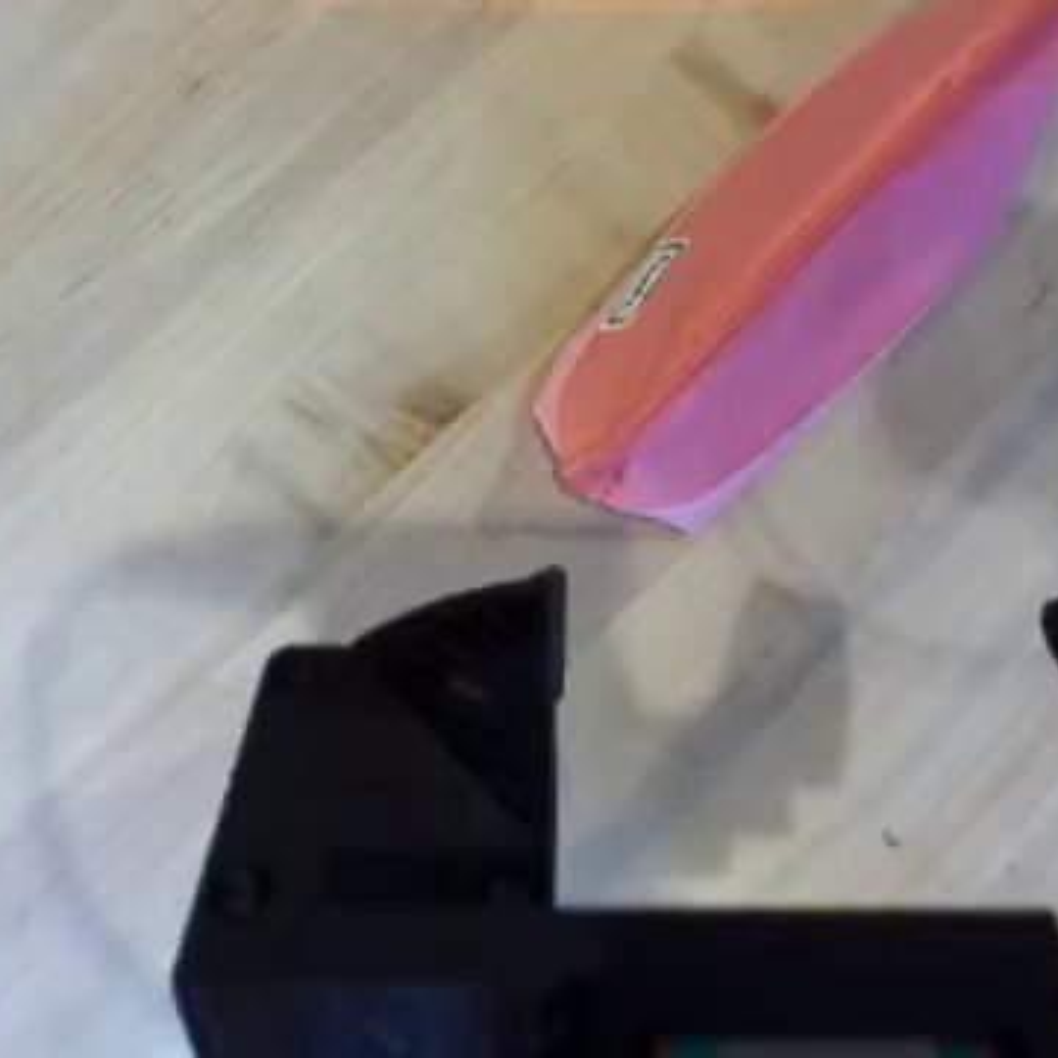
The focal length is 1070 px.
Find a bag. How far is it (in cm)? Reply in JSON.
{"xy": [812, 268], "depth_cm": 30.8}
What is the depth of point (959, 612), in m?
0.406
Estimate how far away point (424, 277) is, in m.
0.380
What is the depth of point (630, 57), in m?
0.399
